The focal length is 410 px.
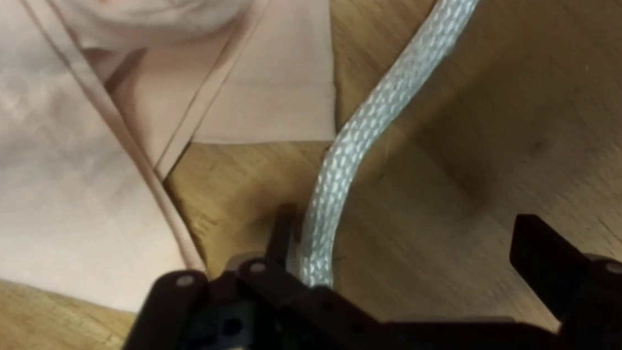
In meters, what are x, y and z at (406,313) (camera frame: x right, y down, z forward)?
(0.044, 0.063, 0.184)

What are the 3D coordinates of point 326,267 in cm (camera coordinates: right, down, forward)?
(0.7, 3.8, 16.9)

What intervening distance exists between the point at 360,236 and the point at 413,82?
0.067 meters

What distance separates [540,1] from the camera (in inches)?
5.61

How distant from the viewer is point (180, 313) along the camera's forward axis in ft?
0.316

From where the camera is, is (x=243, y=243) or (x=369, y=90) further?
(x=243, y=243)

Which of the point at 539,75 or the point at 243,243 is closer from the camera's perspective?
the point at 539,75

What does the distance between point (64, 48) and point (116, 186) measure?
0.171ft

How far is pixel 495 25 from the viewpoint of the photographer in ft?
0.476

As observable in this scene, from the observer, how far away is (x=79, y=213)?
0.148m

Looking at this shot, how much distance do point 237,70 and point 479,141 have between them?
0.097 m

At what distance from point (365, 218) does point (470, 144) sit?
0.171 feet

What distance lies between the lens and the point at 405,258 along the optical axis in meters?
0.175

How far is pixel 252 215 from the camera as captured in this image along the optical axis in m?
0.170

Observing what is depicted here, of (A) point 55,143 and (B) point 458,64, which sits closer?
(A) point 55,143

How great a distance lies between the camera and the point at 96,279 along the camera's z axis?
0.162m

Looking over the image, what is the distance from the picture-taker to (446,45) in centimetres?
14.2
